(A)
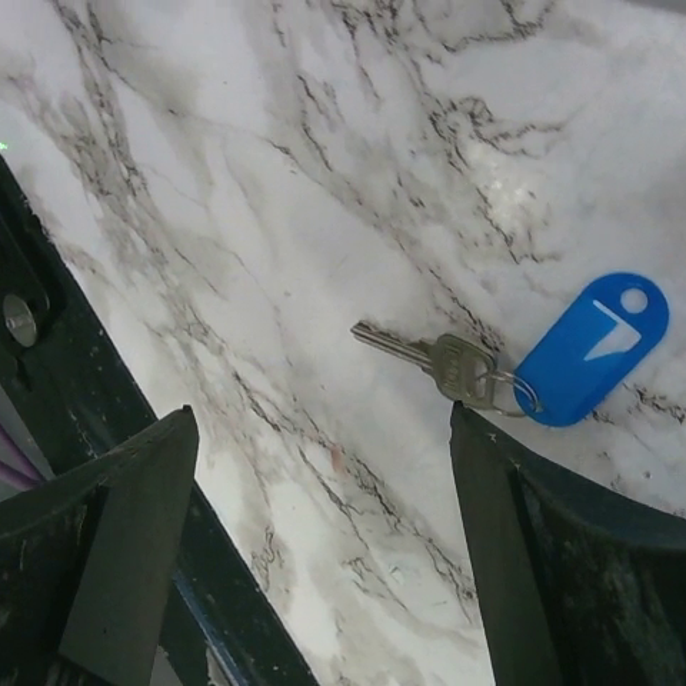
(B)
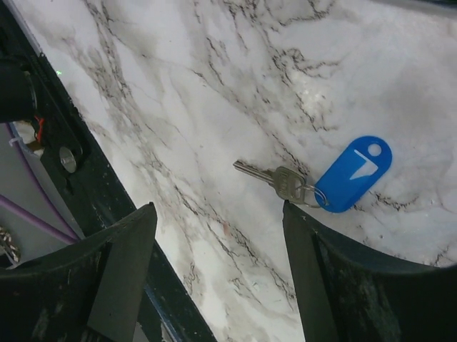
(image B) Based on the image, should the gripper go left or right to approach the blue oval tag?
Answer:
right
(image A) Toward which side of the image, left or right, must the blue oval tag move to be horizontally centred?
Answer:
left
